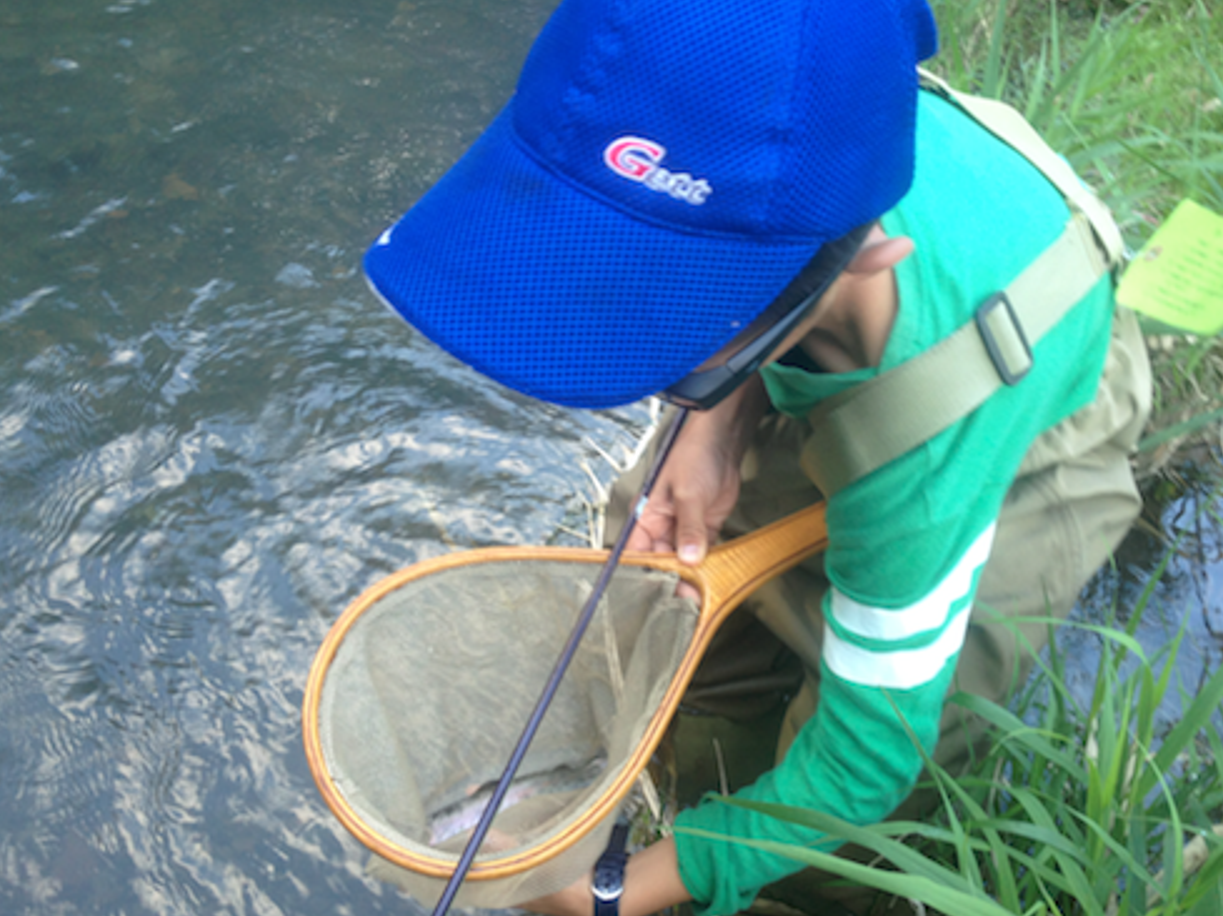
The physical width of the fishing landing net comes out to 8.4 inches.
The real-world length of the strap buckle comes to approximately 1.9 inches.
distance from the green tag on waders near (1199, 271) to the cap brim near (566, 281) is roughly 14.3 inches
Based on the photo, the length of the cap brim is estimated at 7.0 inches.
